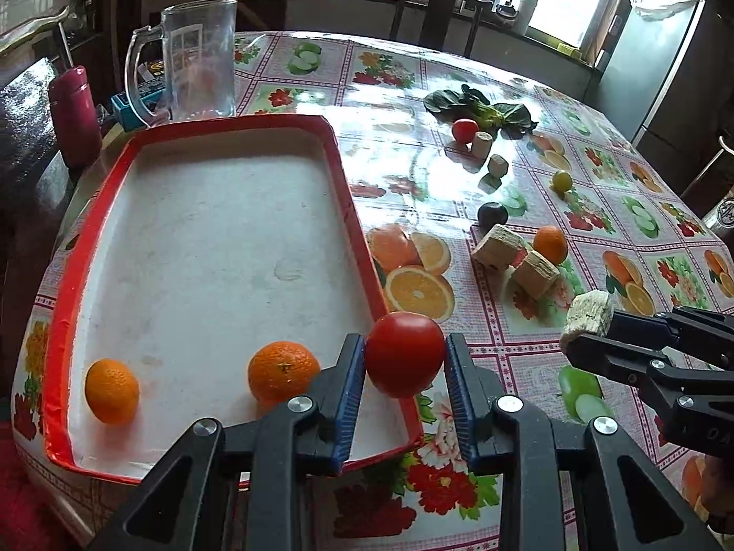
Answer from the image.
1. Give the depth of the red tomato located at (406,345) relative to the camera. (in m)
~0.112 meters
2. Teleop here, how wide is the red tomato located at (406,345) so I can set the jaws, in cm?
~2.9 centimeters
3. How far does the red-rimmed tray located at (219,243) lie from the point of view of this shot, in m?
~0.204 meters
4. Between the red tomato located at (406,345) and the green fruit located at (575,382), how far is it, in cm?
~15.8 centimeters
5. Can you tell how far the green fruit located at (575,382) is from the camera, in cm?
~19.5 centimeters
